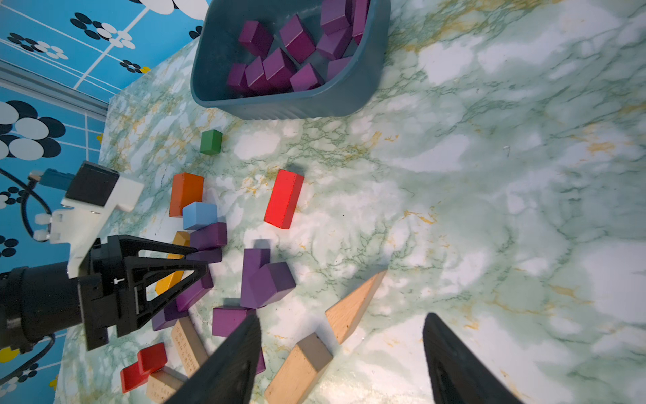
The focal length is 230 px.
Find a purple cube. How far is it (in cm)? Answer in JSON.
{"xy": [254, 38], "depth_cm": 30.2}
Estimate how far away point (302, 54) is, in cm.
28.0
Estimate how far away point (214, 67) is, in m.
0.304
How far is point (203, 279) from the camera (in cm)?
29.5
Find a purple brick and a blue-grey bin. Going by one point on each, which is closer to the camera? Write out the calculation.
Purple brick: at (279, 66), depth ≈ 26.7 cm
Blue-grey bin: at (342, 96), depth ≈ 20.4 cm
Comparison: 20.4 < 26.7
Closer to the camera: blue-grey bin
